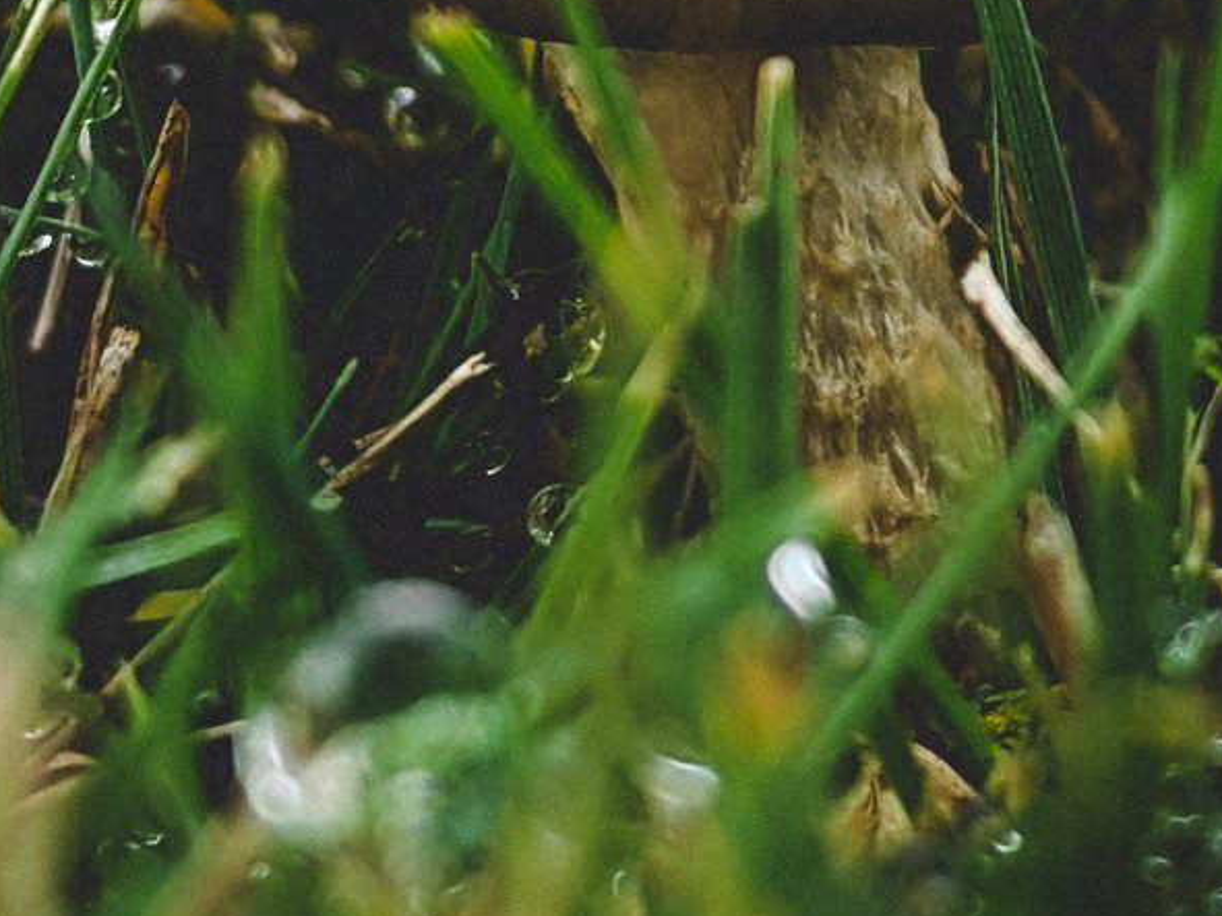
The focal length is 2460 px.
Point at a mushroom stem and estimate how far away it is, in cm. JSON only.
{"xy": [850, 263], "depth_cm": 12.8}
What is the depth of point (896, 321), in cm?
12.8
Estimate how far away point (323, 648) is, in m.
0.10
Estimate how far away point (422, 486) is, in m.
0.12
